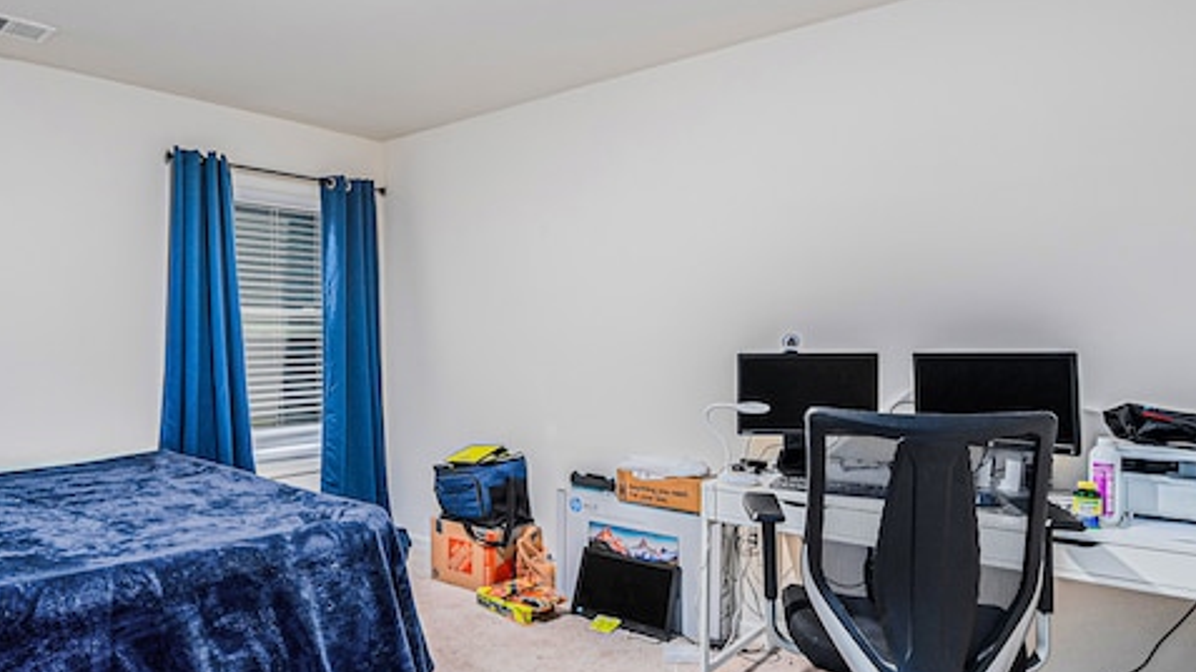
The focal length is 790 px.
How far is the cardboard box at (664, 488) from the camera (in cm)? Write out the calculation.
Edge pixels: (615, 487), (702, 496)
Real span ≈ 36.2 cm
Span in the image = sqrt((702 - 615)^2 + (496 - 487)^2) = 87 px
Depth = focal length * real span / span in the image = 790 * 36.2 / 87 = 328.7 cm
